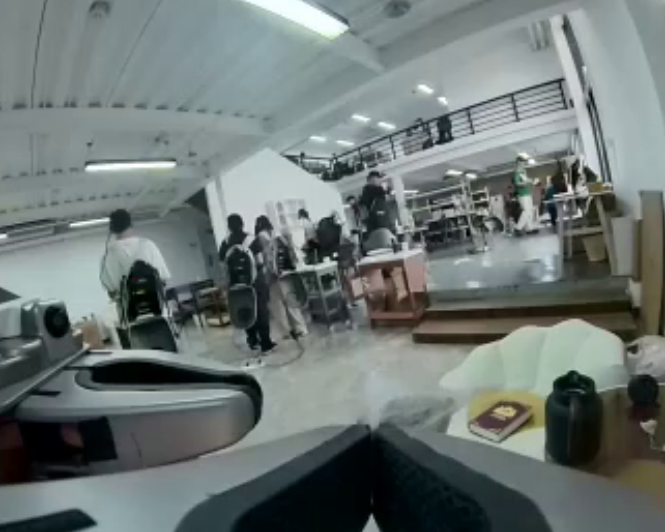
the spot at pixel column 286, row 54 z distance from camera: 2.67 m
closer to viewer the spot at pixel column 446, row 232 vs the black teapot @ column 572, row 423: the black teapot @ column 572, row 423
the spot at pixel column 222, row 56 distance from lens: 2.49 m
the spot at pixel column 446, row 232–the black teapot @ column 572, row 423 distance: 5.19 m
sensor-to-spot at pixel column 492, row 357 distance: 1.44 m
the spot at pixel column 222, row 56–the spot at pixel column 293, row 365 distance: 2.89 m
